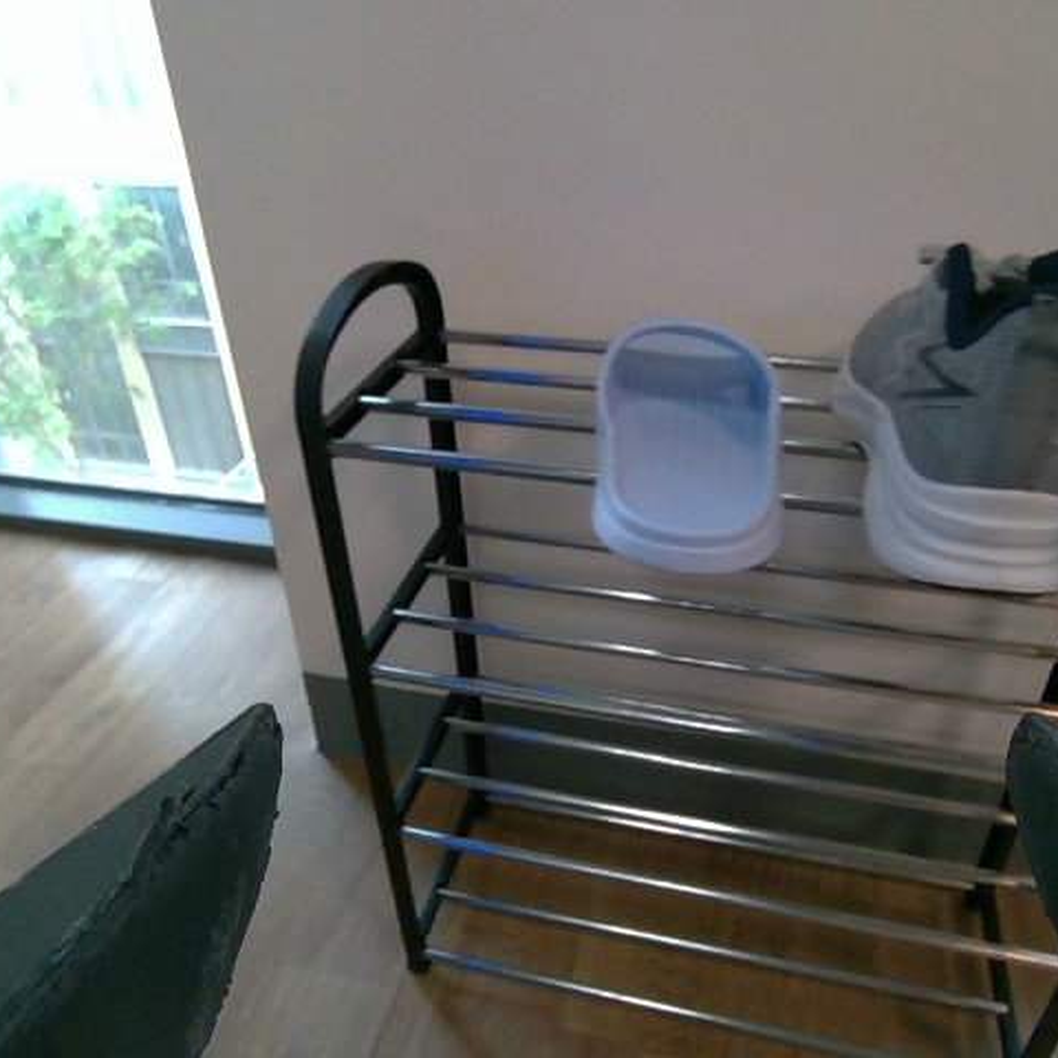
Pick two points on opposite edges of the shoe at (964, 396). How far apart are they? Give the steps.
Physical size ≈ 13.3 cm
Endpoints: (954, 584), (972, 256)
Apparent size = √((972 - 954)² + (584 - 256)²) = 328 px
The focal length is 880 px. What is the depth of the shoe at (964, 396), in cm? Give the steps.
Distance from the camera = focal length × physical size / apparent size = 880 × 13.3 / 328 = 35.7 cm
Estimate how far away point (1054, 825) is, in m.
0.09
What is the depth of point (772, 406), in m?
0.42
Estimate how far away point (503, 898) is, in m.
0.81
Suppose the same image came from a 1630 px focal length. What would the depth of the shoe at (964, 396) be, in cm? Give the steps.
Distance from the camera = focal length × physical size / apparent size = 1630 × 13.3 / 328 = 66.1 cm
